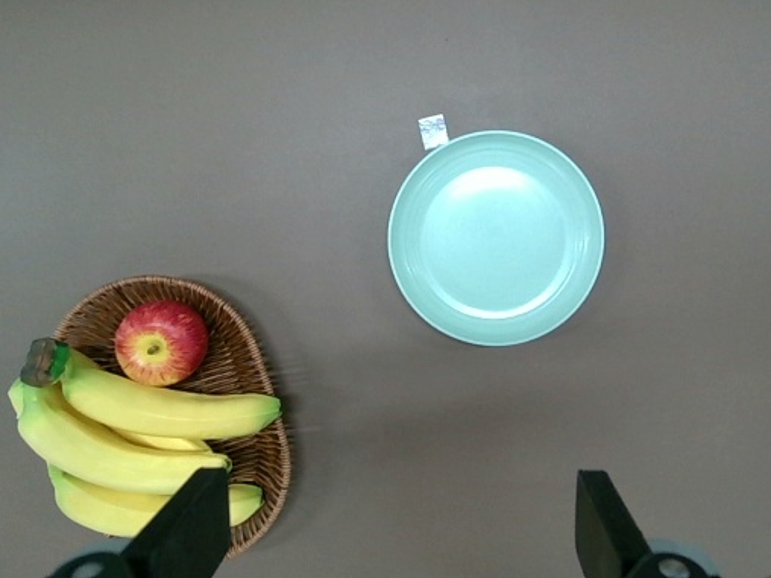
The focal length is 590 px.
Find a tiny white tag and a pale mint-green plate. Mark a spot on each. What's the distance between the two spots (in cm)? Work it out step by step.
Tiny white tag: pixel (431, 129), depth ≈ 55.3 cm
Pale mint-green plate: pixel (497, 237), depth ≈ 55.4 cm
Difference in the image plane ≈ 11.8 cm
Depth difference = 55.4 - 55.3 = 0.1 cm
Total distance = √(difference in the image plane² + depth difference²) = √(11.8² + 0.1²) = 11.8 cm
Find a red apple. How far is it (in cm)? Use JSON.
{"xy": [160, 340], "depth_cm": 49.5}
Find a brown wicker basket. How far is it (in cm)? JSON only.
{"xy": [263, 389], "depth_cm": 53.7}
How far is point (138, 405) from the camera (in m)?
0.491
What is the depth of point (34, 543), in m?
0.575
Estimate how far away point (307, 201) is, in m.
0.556
